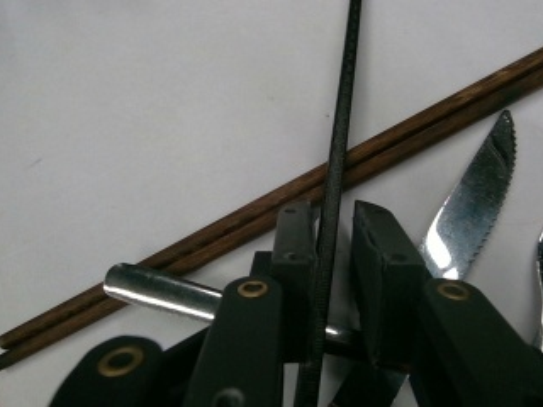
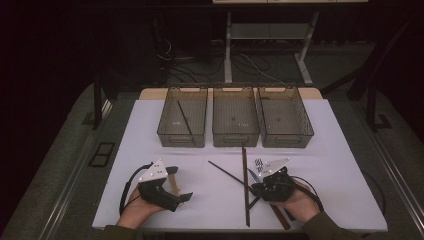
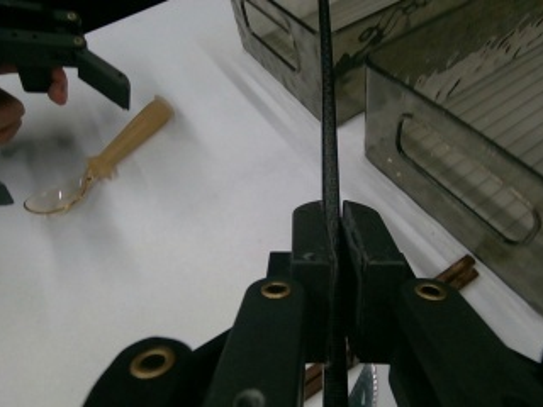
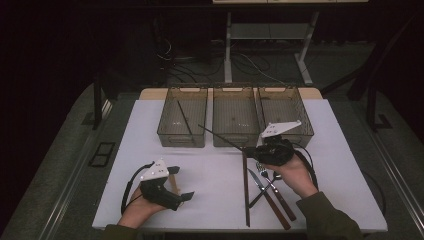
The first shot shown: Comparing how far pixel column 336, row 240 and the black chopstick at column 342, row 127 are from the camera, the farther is the black chopstick at column 342, row 127.
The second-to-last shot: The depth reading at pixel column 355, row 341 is 8 cm.
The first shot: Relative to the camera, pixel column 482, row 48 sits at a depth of 13 cm.
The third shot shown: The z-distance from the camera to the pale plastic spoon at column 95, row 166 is 28 cm.
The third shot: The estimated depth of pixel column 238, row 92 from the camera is 32 cm.
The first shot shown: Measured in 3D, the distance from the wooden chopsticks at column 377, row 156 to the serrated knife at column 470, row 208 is 3 cm.
